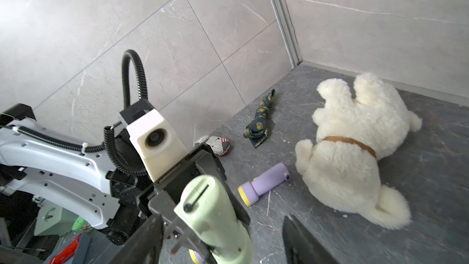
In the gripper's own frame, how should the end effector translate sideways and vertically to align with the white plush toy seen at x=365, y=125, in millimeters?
right: 238, down: 50
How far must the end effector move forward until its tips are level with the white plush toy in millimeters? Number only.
204
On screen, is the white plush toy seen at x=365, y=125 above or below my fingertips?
above
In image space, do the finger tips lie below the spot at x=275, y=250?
no
